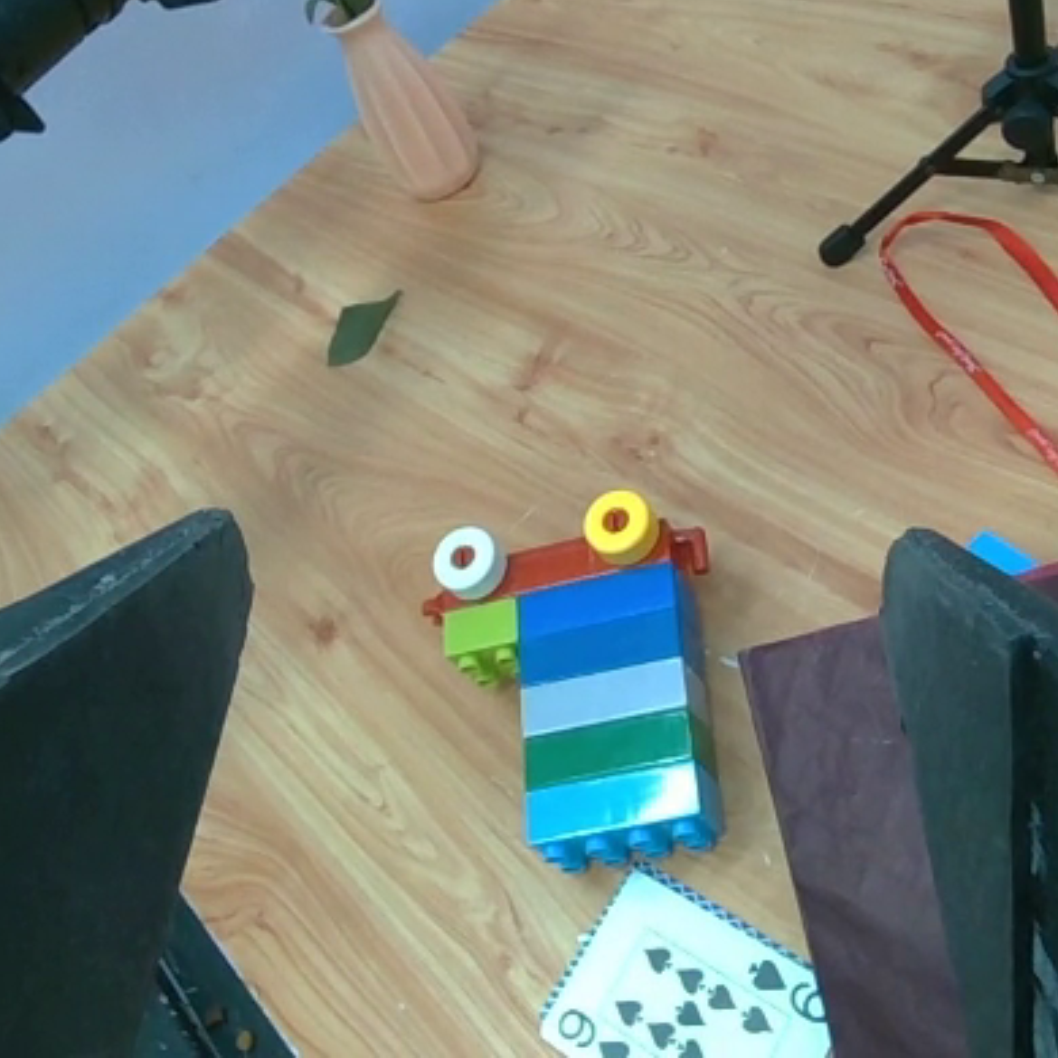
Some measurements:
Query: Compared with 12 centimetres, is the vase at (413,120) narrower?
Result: yes
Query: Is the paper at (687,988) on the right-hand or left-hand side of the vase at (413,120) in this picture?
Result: right
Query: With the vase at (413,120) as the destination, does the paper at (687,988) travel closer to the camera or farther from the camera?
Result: farther
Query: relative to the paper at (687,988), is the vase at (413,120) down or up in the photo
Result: up
